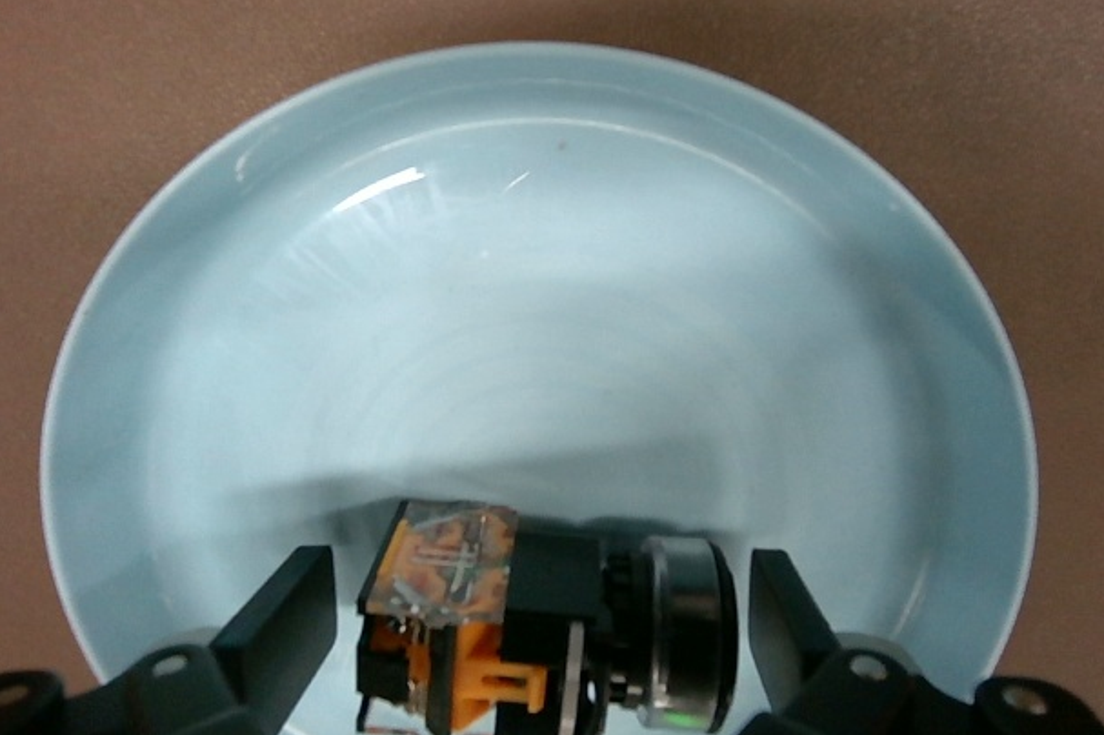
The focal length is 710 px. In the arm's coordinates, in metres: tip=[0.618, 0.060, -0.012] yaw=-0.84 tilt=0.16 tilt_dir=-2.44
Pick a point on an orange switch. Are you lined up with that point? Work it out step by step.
Orange switch: at (526, 615)
Where the gripper would land: (541, 587)
Offset right in the picture ≈ 0.001 m
Offset up in the picture ≈ 0.023 m, ignoring height (the point only appears below the landing spot because of the viewpoint)
Picture right, in the arm's axes = (cos(yaw), sin(yaw)) = (cos(-0.84), sin(-0.84)) = (0.667, -0.745)
Picture up, in the arm's axes = (-sin(yaw), cos(yaw)) = (0.745, 0.667)
Move = offset right * picture right + offset up * picture up = 0.001 * (0.667, -0.745) + 0.023 * (0.745, 0.667) = (0.018, 0.015) m
Goal = tip + move = (0.618, 0.060) + (0.018, 0.015) = (0.636, 0.075) m
Length of the move = sqrt(0.018^2 + 0.015^2) = 0.023 m
Lined up (within 0.02 m)? 0.023 >= 0.02, so no
